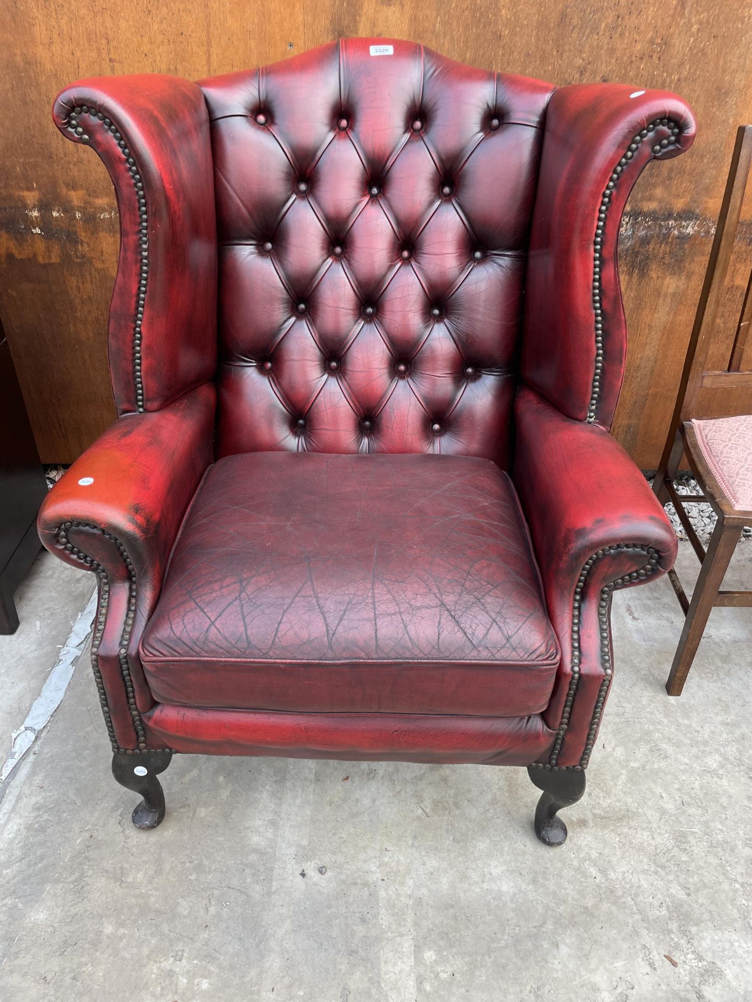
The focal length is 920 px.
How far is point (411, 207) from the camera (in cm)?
146.4
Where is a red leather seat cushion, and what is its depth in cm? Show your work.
Position in the image: (354, 590)
Endpoints: (164, 587), (540, 596)
Span in the image = sqrt((540 - 164)^2 + (596 - 587)^2) = 376 px
Actual span: about 48.0 cm
Distance from the camera = focal length * actual span / span in the image = 920 * 48.0 / 376 = 117.4 cm
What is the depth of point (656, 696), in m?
1.588
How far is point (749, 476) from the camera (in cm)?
146.8
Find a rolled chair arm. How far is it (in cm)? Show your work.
Position in the image: (583, 553)
Endpoints: (576, 421), (586, 764)
Span in the image = sqrt((586 - 576)^2 + (764 - 421)^2) = 343 px
Actual span: about 44.1 cm
Distance from the camera = focal length * actual span / span in the image = 920 * 44.1 / 343 = 118.3 cm
